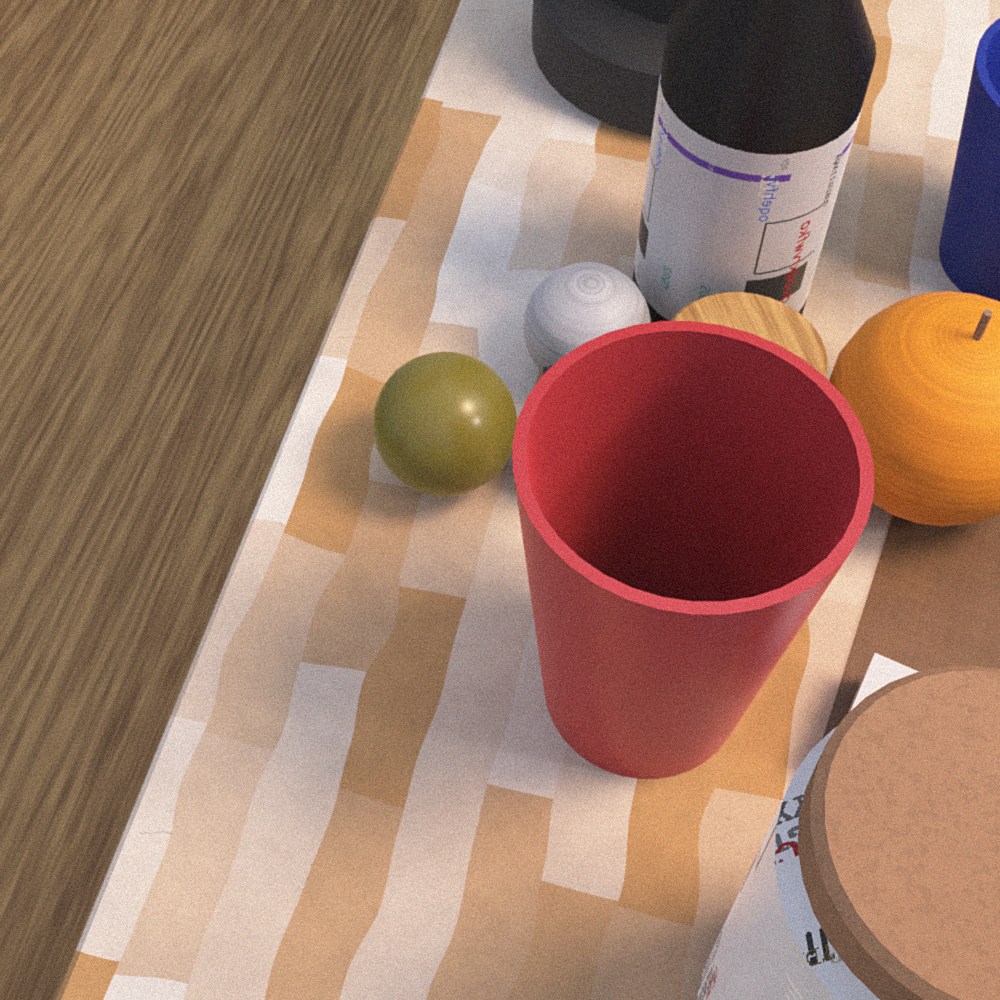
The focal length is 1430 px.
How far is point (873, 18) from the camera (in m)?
0.568
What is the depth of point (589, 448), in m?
0.351
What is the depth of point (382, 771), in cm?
38.4
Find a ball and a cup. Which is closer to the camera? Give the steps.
Ball: pixel (579, 309), depth ≈ 42.8 cm
Cup: pixel (681, 515), depth ≈ 37.8 cm
Comparison: 37.8 < 42.8
Closer to the camera: cup
